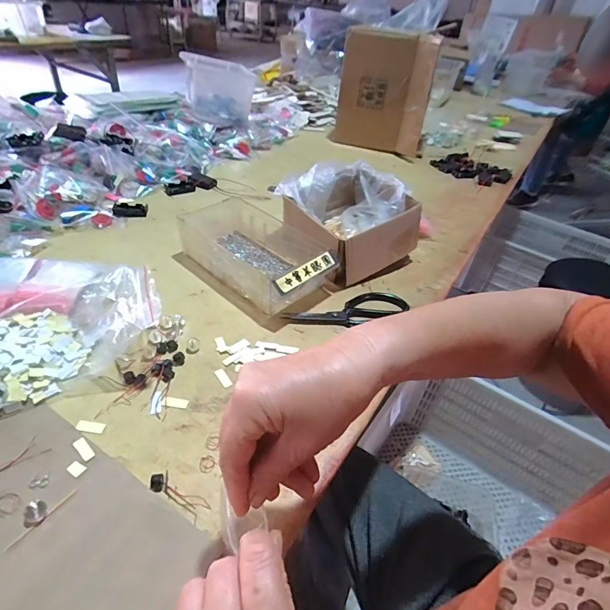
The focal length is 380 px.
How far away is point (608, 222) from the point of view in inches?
83.93

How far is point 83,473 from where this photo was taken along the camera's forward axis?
1.152 ft

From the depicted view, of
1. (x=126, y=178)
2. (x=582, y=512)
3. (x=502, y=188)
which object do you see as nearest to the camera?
(x=582, y=512)

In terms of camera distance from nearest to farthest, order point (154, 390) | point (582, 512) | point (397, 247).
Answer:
point (582, 512) < point (154, 390) < point (397, 247)

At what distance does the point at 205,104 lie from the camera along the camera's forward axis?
102.9 cm

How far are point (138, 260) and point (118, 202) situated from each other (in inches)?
8.01

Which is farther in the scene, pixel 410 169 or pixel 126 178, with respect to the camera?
pixel 410 169

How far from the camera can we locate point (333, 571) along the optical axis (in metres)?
0.742

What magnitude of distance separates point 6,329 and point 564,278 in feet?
5.005

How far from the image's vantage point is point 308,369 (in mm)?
226

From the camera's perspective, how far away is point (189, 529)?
1.056ft

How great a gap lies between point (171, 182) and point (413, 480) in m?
0.975

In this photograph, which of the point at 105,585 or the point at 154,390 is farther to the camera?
the point at 154,390

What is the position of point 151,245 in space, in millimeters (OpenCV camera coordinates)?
(-264, -102, 650)

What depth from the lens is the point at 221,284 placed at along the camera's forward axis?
0.582 metres

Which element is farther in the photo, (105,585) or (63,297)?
(63,297)

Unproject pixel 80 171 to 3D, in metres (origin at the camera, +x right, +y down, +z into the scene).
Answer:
(-0.449, -0.267, 0.760)

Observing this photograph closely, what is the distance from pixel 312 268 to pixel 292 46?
1496 millimetres

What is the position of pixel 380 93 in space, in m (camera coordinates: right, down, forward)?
(0.211, -0.595, 1.066)

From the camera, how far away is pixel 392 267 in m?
0.647

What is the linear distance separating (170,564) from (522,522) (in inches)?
43.06

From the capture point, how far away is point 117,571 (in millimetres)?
298

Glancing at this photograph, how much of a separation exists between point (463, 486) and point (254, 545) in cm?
109.4
